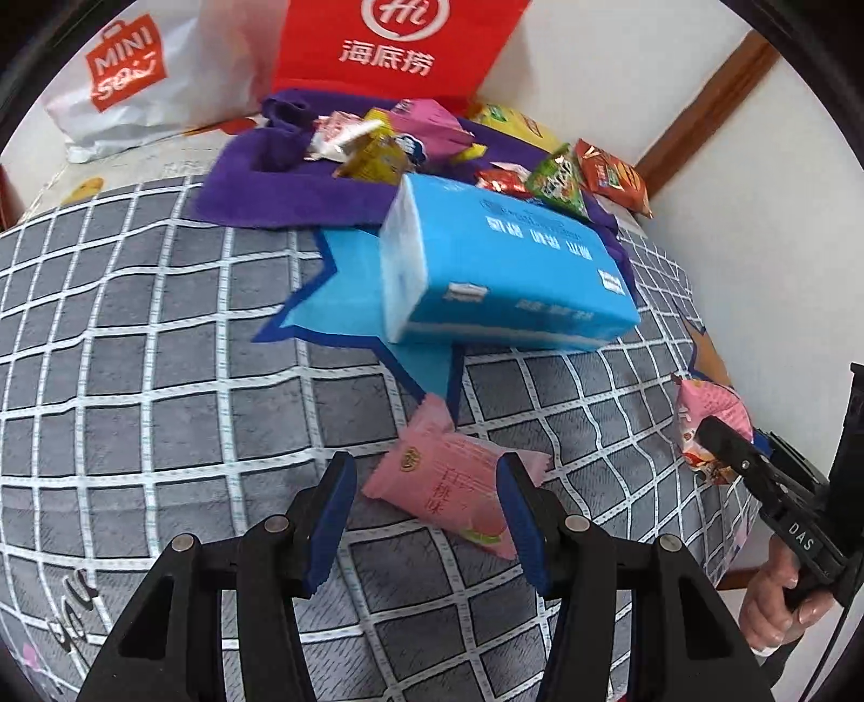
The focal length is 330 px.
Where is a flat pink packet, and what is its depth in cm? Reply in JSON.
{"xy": [451, 486], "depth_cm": 13.3}
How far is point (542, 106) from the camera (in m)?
0.382
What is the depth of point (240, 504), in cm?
11.5
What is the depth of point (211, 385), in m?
0.131
